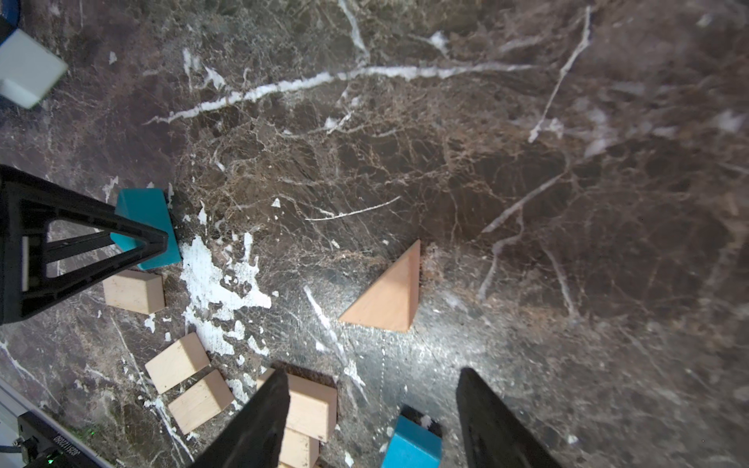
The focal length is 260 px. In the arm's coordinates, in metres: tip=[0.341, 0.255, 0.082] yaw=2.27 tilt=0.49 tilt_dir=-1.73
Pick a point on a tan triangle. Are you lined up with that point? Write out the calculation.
Tan triangle: at (383, 307)
Spot straight below the gripper: (400, 333)
Offset right in the image ≈ -0.010 m
Offset up in the image ≈ 0.012 m
Image right, in the arm's axes = (cos(yaw), sin(yaw)) = (cos(2.27), sin(2.27)) = (-0.644, 0.765)
Image up, in the arm's axes = (-sin(yaw), cos(yaw)) = (-0.765, -0.644)
Move = offset right × image right + offset up × image up = -0.010 × (-0.644, 0.765) + 0.012 × (-0.765, -0.644) = (-0.003, -0.015) m
Target = tip + move = (0.341, 0.255) + (-0.003, -0.015) = (0.338, 0.240) m
Length of the move = √((-0.003)² + (-0.015)²) = 0.015 m
Lined up (within 0.02 m)? 0.015 < 0.02, so yes
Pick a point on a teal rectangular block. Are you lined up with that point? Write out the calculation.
Teal rectangular block: at (414, 449)
Spot straight below the gripper: (400, 333)
Offset right in the image ≈ 0.006 m
Offset up in the image ≈ -0.074 m
Image right, in the arm's axes = (cos(yaw), sin(yaw)) = (cos(2.27), sin(2.27)) = (-0.644, 0.765)
Image up, in the arm's axes = (-sin(yaw), cos(yaw)) = (-0.765, -0.644)
Move = offset right × image right + offset up × image up = 0.006 × (-0.644, 0.765) + (-0.074) × (-0.765, -0.644) = (0.053, 0.052) m
Target = tip + move = (0.341, 0.255) + (0.053, 0.052) = (0.394, 0.307) m
Length of the move = √(0.053² + 0.052²) = 0.074 m
Lined up (within 0.02 m)? 0.074 ≥ 0.02, so no
